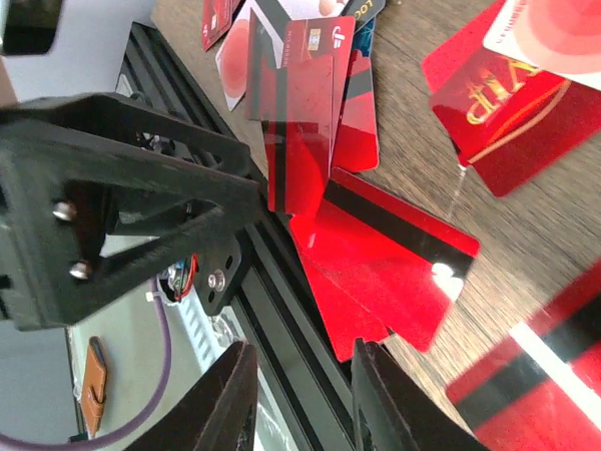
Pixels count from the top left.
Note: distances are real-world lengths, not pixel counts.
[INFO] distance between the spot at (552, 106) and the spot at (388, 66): 8 centimeters.
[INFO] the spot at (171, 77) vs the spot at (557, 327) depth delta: 26 centimeters.
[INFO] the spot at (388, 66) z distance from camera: 18 centimeters.
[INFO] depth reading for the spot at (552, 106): 13 centimeters.
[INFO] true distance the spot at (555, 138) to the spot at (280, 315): 17 centimeters.
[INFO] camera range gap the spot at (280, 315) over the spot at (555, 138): 11 centimeters.
